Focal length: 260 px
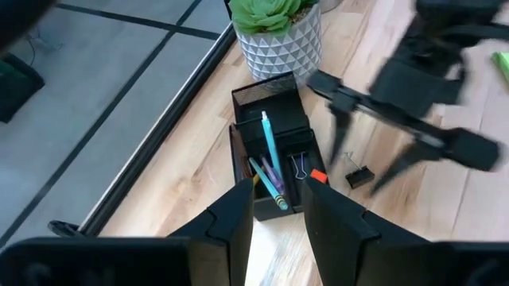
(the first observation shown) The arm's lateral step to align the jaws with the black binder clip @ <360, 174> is 12.9 cm to the right.
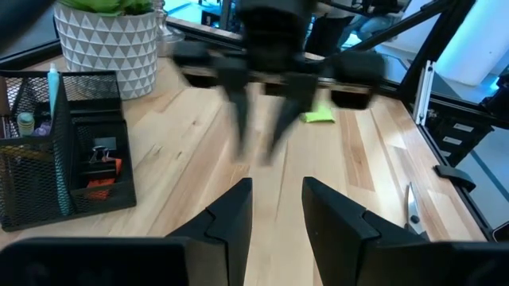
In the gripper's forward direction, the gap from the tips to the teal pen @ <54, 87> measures 13.8 cm.
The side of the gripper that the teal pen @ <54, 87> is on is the left.
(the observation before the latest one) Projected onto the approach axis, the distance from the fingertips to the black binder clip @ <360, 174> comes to 21.8 cm.
